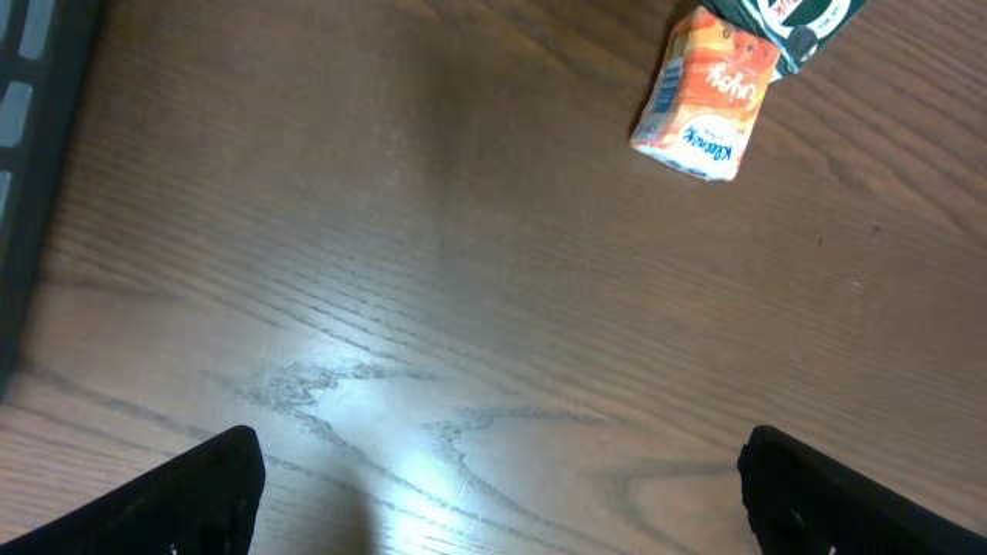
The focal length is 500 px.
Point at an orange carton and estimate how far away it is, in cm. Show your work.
Position in the image: (694, 130)
Endpoints: (658, 76), (756, 113)
Apparent size = √((756 - 658)² + (113 - 76)²) = 105 px
Physical size ≈ 5.3 cm
Depth = focal length · physical size / apparent size = 500 · 5.3 / 105 = 25.2 cm
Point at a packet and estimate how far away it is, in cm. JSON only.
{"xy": [799, 23], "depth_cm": 25.4}
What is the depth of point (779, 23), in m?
0.254
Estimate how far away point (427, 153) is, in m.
0.265
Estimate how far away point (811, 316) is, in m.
0.315
